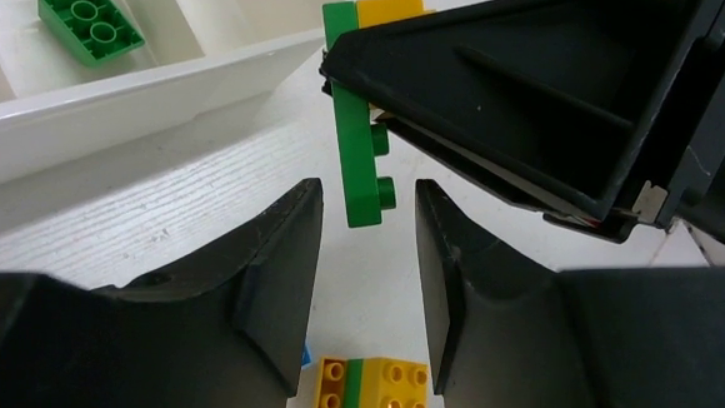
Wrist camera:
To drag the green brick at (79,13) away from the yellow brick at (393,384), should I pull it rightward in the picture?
no
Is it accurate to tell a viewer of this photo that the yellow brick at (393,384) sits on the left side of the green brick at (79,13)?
no
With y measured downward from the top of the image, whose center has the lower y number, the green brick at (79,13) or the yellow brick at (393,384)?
the green brick
